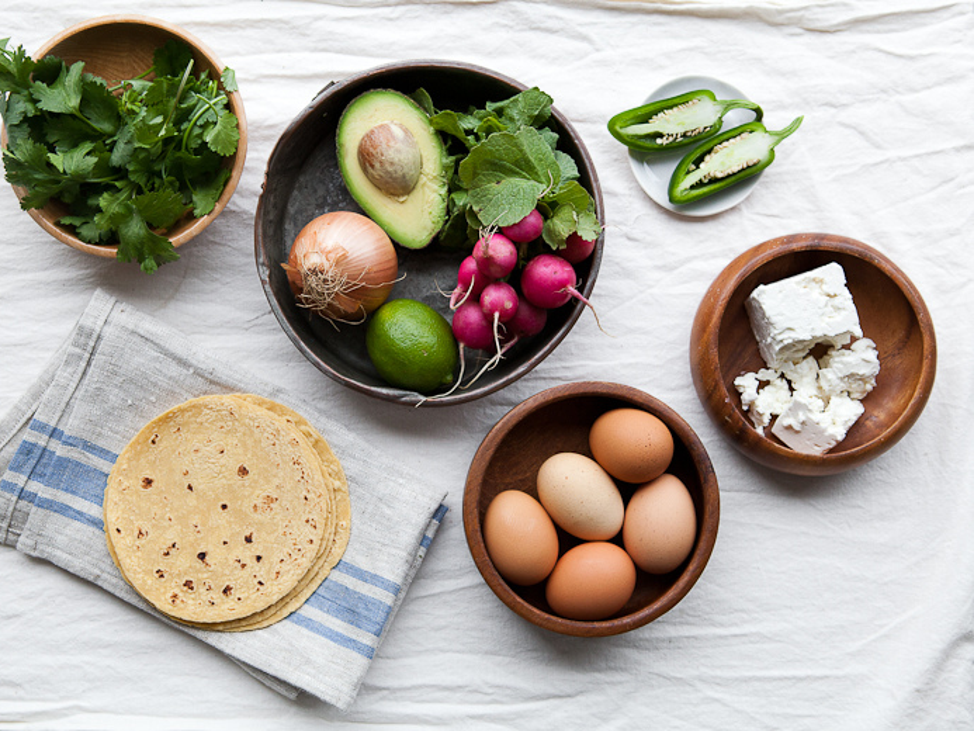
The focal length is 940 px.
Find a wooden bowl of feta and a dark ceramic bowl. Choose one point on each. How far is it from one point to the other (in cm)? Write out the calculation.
Wooden bowl of feta: pixel (814, 352), depth ≈ 59.0 cm
Dark ceramic bowl: pixel (418, 269), depth ≈ 58.0 cm
Gap in the image plane ≈ 25.5 cm
Depth gap = 59.0 − 58.0 = 1.0 cm
Distance = √(gap in the image plane² + depth gap²) = √(25.5² + 1.0²) = 25.5 cm
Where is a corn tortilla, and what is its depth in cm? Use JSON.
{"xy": [226, 510], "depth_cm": 57.7}
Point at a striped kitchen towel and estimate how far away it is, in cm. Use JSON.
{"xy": [100, 428], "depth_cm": 58.6}
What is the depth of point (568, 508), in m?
0.549
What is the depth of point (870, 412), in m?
0.584
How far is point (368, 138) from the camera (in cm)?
52.7
